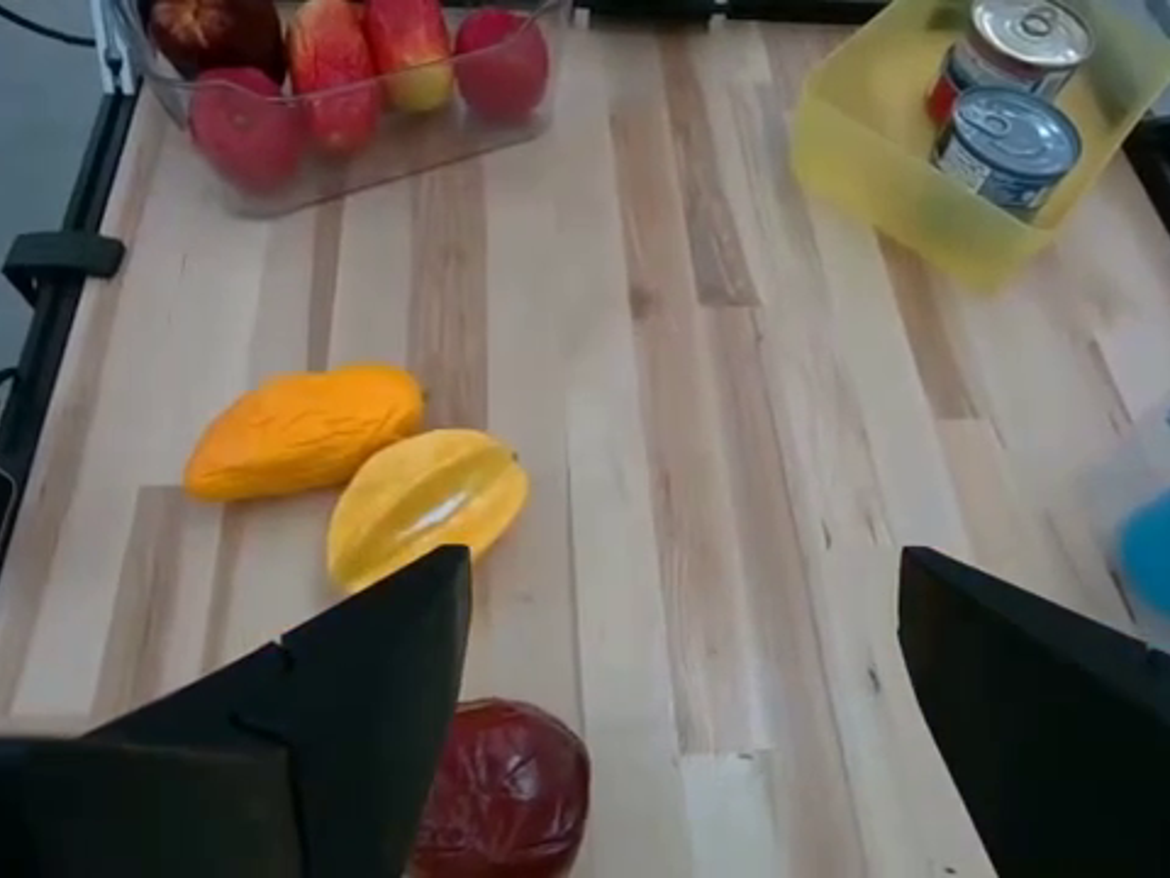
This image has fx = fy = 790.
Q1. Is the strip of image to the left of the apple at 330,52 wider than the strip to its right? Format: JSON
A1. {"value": "no"}

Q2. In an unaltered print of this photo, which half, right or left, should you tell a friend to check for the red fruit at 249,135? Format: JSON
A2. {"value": "left"}

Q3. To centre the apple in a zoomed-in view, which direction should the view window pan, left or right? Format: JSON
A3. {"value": "left"}

